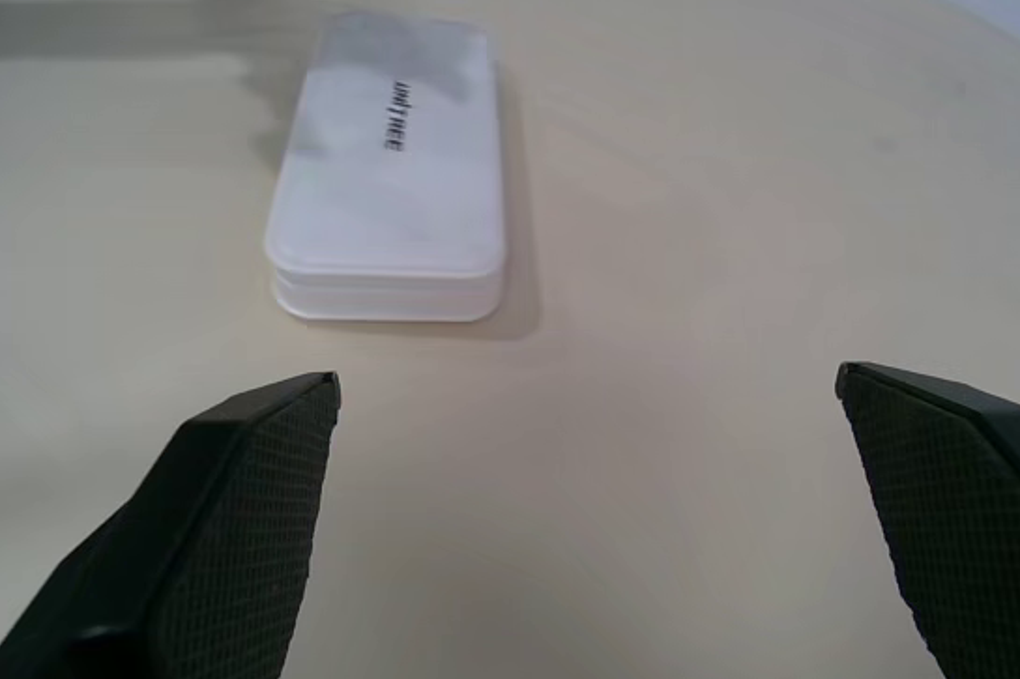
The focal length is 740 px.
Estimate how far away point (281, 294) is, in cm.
21.6
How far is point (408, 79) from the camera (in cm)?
27.1
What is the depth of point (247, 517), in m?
0.07
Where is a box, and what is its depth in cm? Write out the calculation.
Position in the image: (393, 169)
Endpoints: (281, 165), (501, 169)
Apparent span = √((501 - 281)² + (169 - 165)²) = 220 px
Physical span ≈ 7.0 cm
Distance from the camera = focal length · physical span / apparent span = 740 · 7.0 / 220 = 23.5 cm
